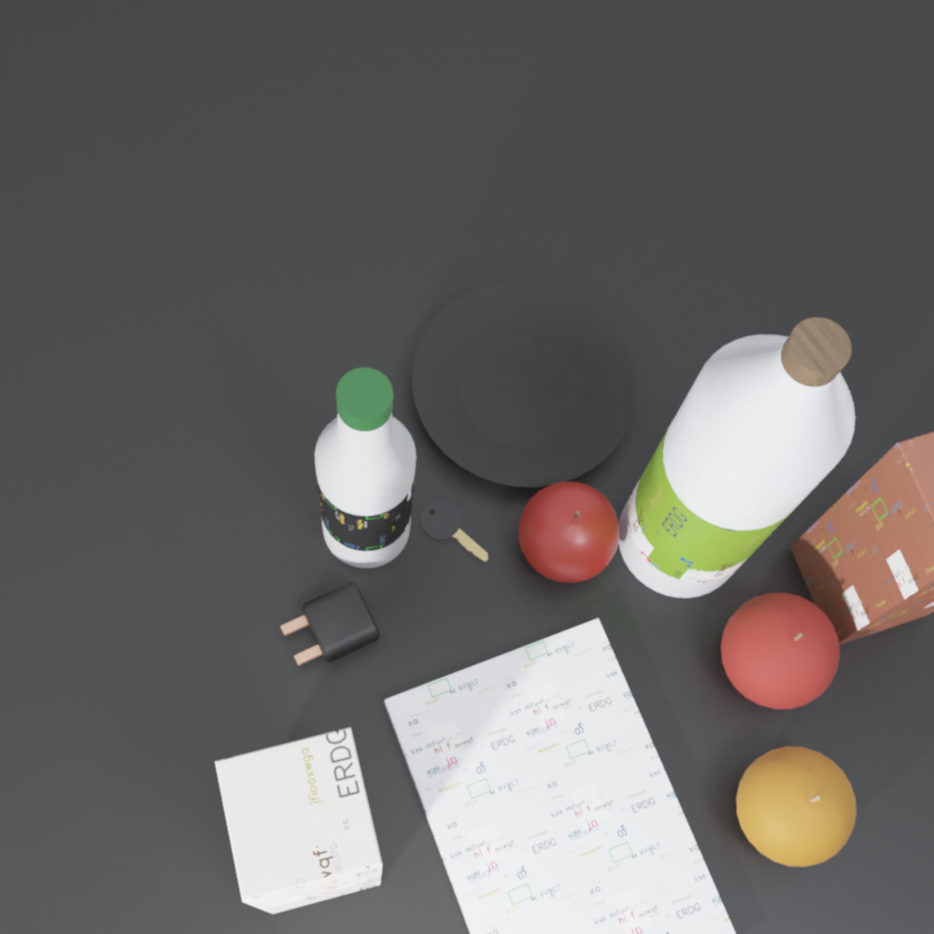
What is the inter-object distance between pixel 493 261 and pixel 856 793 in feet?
1.497

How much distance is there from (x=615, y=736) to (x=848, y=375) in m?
0.328

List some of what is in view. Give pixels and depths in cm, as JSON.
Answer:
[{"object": "key", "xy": [448, 527], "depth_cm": 91.2}]

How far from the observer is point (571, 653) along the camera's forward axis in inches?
34.57

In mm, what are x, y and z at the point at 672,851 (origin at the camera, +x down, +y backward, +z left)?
(244, -838, -131)

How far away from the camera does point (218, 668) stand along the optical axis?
872mm

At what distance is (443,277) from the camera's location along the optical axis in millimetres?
983

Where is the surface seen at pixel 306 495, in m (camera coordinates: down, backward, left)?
(0.020, -0.917, 0.112)

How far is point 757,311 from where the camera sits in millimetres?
991

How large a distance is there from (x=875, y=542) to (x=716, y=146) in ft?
1.272

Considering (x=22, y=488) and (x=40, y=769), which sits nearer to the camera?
(x=40, y=769)

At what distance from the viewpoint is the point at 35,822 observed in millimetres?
830

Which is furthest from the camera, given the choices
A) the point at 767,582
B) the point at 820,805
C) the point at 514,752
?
the point at 767,582

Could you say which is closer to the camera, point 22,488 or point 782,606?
point 782,606

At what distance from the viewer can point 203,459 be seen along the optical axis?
0.921m

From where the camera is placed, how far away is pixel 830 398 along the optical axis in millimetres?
661

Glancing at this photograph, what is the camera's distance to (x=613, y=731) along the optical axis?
86.2cm

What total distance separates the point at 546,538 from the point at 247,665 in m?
0.215
